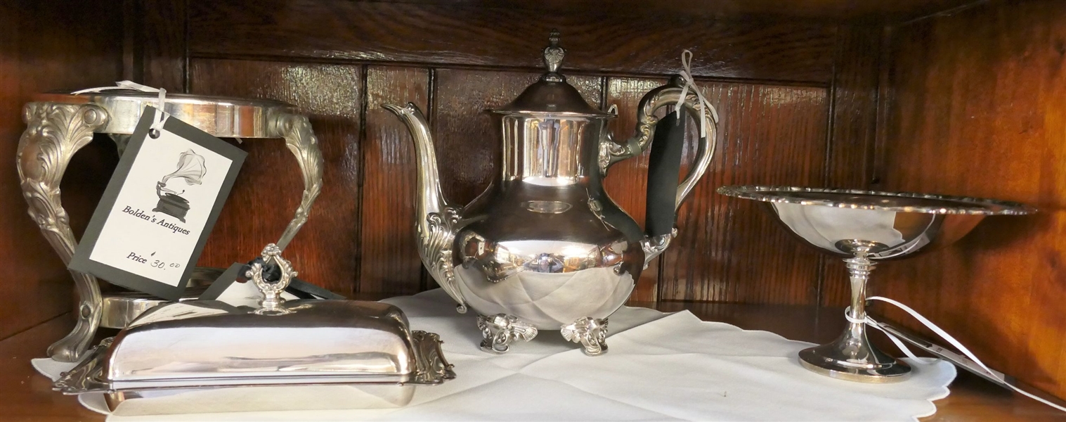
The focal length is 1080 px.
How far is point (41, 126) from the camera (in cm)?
71.6
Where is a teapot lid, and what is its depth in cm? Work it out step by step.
Position in the image: (552, 91)
Edges: (492, 110), (613, 114)
Apparent size = √((613 − 492)² + (114 − 110)²) = 121 px
Real size ≈ 8.9 cm
Depth = focal length × real size / apparent size = 1080 × 8.9 / 121 = 79.4 cm
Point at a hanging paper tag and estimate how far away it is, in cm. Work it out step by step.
Position in the image: (159, 207)
Edges: (114, 283), (202, 132)
Apparent size = √((202 − 114)² + (283 − 132)²) = 175 px
Real size ≈ 11.9 cm
Depth = focal length × real size / apparent size = 1080 × 11.9 / 175 = 73.4 cm
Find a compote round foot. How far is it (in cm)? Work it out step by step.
Position in the image: (854, 361)
Edges: (800, 353), (909, 371)
Apparent size = √((909 − 800)² + (371 − 353)²) = 110 px
Real size ≈ 7.8 cm
Depth = focal length × real size / apparent size = 1080 × 7.8 / 110 = 76.6 cm
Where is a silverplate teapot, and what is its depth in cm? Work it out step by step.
Position in the image: (554, 211)
Edges: (457, 307), (691, 80)
Apparent size = √((691 − 457)² + (307 − 80)²) = 326 px
Real size ≈ 23.5 cm
Depth = focal length × real size / apparent size = 1080 × 23.5 / 326 = 77.9 cm
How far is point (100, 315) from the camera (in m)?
0.762
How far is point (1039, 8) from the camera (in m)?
0.725
